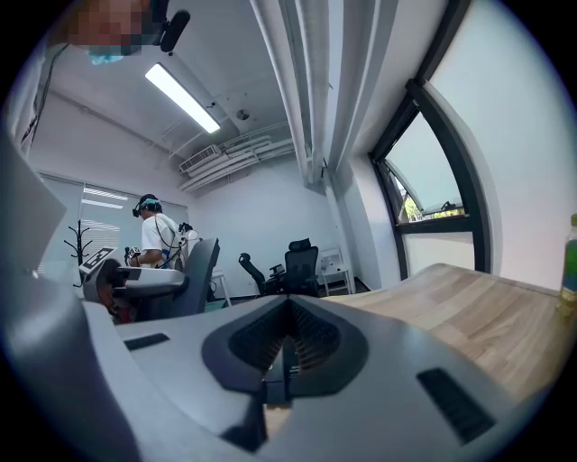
The distance between the lens and the spot at pixel column 318, row 272 is 2.3 m.
The camera's distance to the spot at pixel column 343, row 176 comes out to 1.7 m.
The image puts the spot at pixel column 404, row 221 at a depth of 1.1 m.
A string stretched from the spot at pixel column 343, row 176 to the spot at pixel column 279, row 105 would measure 1.6 m.
The image puts the spot at pixel column 270, row 146 at a depth of 2.2 m.
Relative to the camera, the spot at pixel column 369, row 173 sits at a depth of 1.3 m.
Along the camera's viewing axis, the spot at pixel column 194, row 170 is 2.3 m out.
